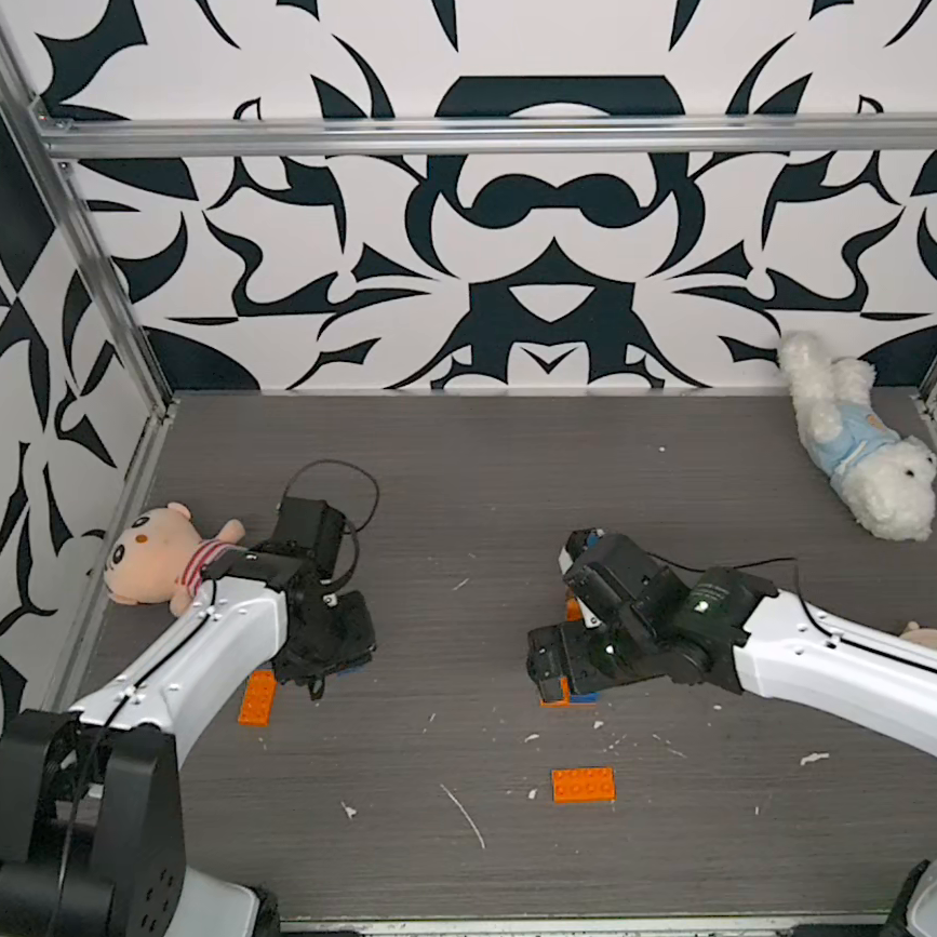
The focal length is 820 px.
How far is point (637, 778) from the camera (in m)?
0.875
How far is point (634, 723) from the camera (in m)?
0.911
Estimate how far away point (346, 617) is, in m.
0.811
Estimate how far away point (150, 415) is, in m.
1.273
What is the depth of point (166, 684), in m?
0.501
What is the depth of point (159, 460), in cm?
118.5
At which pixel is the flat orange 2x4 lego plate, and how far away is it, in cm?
(570, 782), 86.0 cm
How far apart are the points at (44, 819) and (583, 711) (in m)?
0.570
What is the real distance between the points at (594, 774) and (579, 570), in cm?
33.1
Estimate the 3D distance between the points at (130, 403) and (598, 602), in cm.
89.8
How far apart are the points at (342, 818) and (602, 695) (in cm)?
30.8
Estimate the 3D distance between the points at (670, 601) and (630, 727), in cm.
32.3
